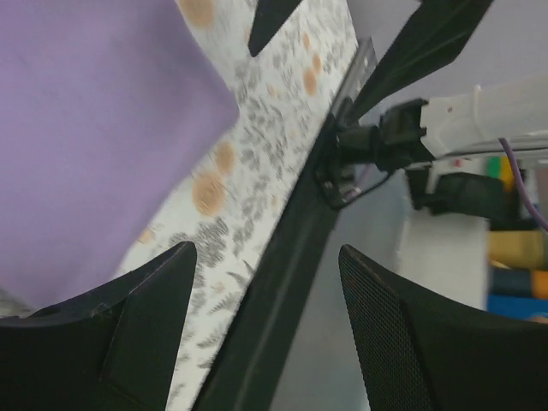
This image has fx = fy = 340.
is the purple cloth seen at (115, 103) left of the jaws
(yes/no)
Yes.

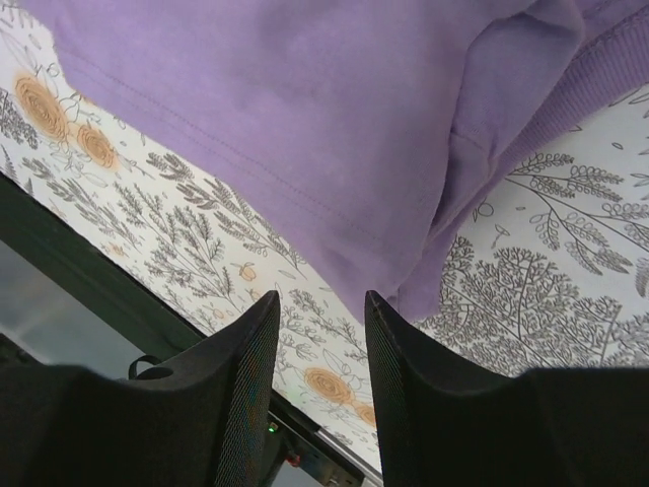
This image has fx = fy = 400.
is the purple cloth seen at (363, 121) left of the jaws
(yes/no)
No.

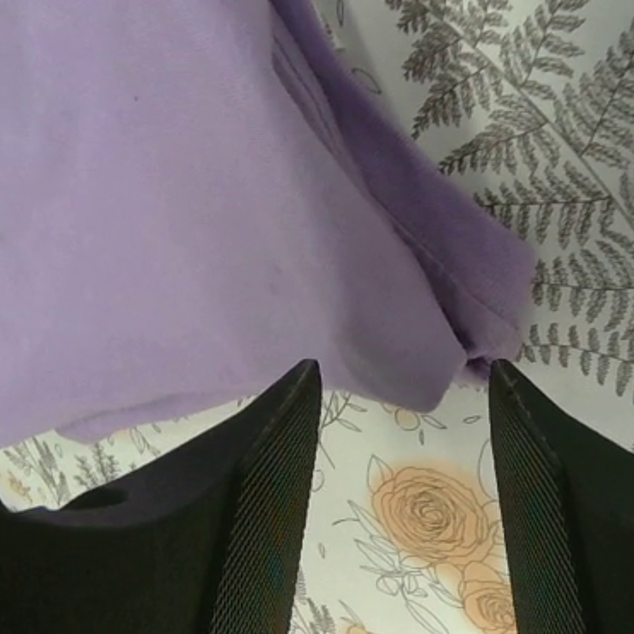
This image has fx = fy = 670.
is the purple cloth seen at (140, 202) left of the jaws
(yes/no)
Yes.

